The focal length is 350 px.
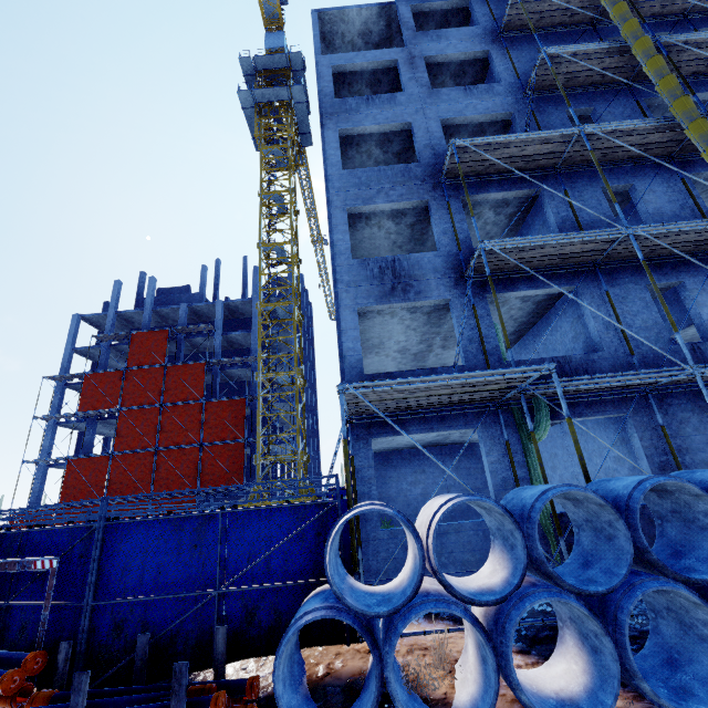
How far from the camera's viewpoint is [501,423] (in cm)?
925

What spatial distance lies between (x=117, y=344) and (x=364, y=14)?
36.5m

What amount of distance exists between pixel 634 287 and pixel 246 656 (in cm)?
1332

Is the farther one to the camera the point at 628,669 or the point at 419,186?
the point at 419,186

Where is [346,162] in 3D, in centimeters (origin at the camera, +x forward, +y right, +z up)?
(1587, -32, 860)

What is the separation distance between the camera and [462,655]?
15.4ft

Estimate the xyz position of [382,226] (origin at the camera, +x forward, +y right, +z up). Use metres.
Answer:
(14.14, 1.13, 5.10)

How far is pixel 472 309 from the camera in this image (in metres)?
10.5

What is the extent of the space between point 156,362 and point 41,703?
34133mm

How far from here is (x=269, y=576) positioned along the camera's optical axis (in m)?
5.54

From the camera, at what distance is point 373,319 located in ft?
42.0

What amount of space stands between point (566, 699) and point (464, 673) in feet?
3.65

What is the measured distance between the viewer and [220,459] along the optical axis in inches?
1218

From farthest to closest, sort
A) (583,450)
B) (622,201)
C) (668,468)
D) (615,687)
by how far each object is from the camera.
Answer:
1. (622,201)
2. (583,450)
3. (668,468)
4. (615,687)

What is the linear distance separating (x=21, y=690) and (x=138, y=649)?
1.90 m

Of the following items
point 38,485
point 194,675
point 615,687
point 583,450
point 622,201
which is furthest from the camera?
point 38,485

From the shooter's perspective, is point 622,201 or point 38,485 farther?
point 38,485

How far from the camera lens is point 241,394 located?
39.4m

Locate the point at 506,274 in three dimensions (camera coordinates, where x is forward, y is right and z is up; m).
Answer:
(11.17, 4.80, 2.50)

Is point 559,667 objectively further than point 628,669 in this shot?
Yes

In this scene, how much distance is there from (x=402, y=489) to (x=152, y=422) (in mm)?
26139

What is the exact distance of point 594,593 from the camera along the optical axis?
4.03 m

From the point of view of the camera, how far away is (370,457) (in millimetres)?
9289
